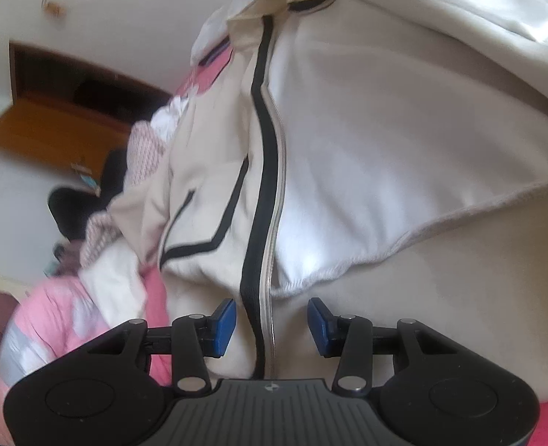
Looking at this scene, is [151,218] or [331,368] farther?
[151,218]

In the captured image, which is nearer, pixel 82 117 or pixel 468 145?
pixel 468 145

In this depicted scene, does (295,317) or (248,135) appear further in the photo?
(248,135)

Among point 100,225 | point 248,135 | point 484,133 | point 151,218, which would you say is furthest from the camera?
point 100,225

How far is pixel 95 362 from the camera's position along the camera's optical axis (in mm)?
54

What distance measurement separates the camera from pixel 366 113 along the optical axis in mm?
163

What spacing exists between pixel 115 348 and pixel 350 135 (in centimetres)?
17.5

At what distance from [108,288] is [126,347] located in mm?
503

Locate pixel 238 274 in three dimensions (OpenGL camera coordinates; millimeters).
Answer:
(-24, -35, -186)

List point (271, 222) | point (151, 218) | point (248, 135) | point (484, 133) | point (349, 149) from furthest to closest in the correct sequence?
point (151, 218) > point (248, 135) > point (271, 222) > point (349, 149) > point (484, 133)

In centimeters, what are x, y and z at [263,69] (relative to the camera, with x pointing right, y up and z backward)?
(-1.2, 18.4, -29.4)

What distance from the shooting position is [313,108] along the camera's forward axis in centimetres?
21.1

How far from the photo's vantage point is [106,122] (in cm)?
205.1

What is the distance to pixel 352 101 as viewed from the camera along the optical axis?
0.18 m

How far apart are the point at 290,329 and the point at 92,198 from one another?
3.489 feet

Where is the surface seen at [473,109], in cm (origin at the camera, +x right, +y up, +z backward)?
(9.2, 5.4, -9.5)

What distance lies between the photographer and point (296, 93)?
0.772 ft

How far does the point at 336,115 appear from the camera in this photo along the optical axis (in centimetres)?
18.8

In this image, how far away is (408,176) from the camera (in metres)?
0.13

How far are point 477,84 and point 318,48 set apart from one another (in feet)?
0.54

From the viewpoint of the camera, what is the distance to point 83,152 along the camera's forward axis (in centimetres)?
182.1

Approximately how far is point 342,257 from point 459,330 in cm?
8.0

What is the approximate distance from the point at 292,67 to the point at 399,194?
19.0cm
